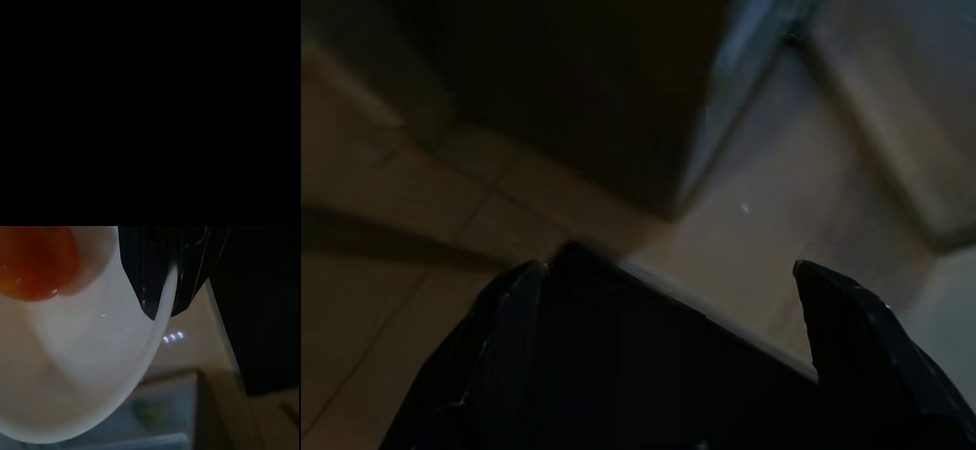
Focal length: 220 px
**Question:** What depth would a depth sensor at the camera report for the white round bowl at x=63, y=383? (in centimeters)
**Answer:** 12.9 cm.

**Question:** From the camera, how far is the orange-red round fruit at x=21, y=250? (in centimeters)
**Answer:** 11.3 cm.

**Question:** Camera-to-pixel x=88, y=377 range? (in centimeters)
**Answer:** 12.5 cm.

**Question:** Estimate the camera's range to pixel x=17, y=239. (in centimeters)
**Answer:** 11.1 cm.

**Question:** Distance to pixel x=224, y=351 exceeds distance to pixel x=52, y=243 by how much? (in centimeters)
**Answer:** 53.5 cm.

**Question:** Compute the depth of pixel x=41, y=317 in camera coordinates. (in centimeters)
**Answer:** 14.8 cm.

